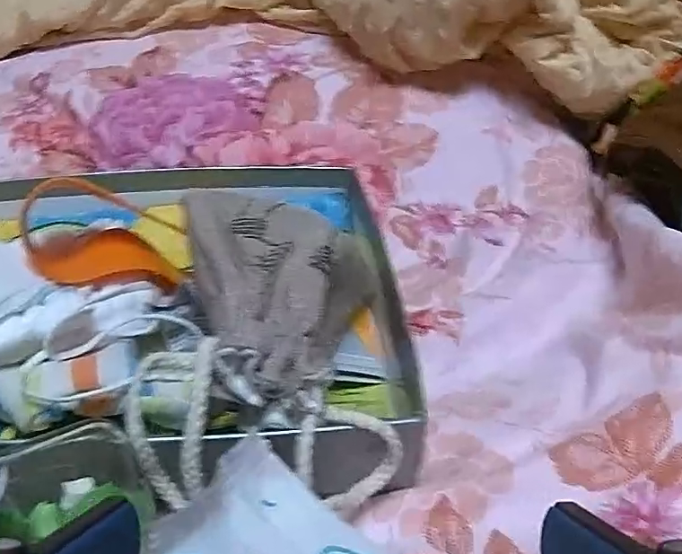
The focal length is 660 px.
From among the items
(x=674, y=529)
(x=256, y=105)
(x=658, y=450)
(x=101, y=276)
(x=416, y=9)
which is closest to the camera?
(x=674, y=529)

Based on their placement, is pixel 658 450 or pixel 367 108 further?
pixel 367 108

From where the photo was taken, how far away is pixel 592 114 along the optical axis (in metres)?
0.488

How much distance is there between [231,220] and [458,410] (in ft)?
0.446

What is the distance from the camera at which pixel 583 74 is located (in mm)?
458

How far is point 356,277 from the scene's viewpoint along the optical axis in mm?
313

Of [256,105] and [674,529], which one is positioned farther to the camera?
[256,105]

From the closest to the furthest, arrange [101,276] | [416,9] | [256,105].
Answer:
[101,276] → [416,9] → [256,105]

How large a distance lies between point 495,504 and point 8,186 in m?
0.388

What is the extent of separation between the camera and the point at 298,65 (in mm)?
520

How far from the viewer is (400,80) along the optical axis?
0.507 m

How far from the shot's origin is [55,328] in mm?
257

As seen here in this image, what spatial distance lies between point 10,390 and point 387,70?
1.239ft

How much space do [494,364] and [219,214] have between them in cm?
15.6

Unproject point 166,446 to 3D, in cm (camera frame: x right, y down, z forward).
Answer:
(-5.8, 5.6, 21.2)

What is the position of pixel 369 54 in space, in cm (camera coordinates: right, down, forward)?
(2.2, -17.6, 50.5)

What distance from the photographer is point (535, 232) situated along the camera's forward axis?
1.439 ft

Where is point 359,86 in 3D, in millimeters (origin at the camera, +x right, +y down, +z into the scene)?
(14, -148, 504)

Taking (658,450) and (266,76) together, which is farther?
(266,76)

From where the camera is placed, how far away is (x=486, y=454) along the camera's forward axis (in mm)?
264

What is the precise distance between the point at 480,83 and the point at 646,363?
11.71 inches

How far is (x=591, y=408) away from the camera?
280 millimetres

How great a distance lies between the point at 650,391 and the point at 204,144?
0.350 m
